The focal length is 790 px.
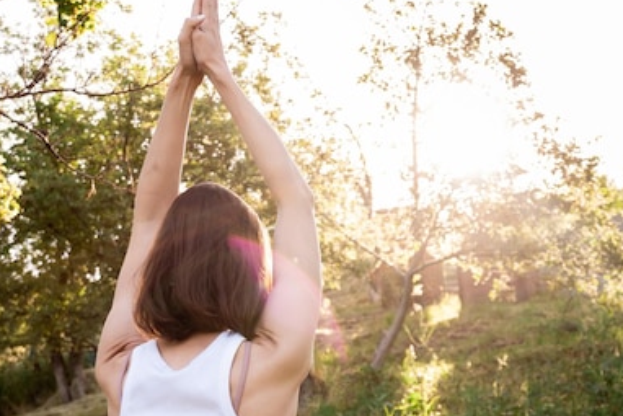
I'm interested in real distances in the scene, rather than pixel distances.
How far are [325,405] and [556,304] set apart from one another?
15.6 ft

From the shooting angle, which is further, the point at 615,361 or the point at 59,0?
the point at 615,361

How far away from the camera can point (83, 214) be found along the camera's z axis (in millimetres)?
11519

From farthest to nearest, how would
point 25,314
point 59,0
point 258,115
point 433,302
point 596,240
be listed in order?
1. point 433,302
2. point 25,314
3. point 596,240
4. point 59,0
5. point 258,115

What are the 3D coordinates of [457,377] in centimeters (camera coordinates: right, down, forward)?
(147, 171, 782)

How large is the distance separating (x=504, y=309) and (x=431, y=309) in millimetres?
1415

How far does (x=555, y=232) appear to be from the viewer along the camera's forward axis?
8.88 metres

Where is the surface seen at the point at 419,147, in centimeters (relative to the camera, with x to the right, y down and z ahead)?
(130, -72, 943)

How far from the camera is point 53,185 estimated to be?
36.0ft

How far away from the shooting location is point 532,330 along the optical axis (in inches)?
382

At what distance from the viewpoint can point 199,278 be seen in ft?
4.95

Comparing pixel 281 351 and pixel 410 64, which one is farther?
pixel 410 64

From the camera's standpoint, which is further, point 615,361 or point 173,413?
point 615,361

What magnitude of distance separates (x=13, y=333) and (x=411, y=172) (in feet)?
23.1

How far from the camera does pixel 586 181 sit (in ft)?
27.4

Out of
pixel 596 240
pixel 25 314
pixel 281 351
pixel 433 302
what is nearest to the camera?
pixel 281 351

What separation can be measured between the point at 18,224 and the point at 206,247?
10860mm

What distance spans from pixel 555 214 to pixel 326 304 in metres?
4.76

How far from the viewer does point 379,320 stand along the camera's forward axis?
48.0ft

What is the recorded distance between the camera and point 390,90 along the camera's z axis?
9.38 meters

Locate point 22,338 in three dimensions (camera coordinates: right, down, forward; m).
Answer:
(-4.52, 2.04, 12.48)

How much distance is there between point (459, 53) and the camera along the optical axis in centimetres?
887

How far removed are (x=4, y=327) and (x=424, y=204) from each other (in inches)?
282
